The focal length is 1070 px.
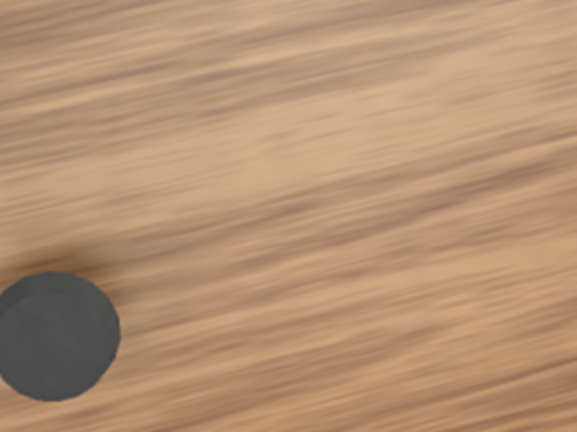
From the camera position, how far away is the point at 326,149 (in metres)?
0.251

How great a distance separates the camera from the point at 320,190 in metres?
0.253

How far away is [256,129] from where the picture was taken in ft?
0.811

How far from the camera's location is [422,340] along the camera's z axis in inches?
10.45

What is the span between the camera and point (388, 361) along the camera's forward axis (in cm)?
26.5

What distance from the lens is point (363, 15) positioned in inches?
9.65

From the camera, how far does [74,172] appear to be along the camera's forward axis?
0.243m

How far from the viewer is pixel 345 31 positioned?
0.245 meters

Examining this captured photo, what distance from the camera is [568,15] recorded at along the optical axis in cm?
25.2
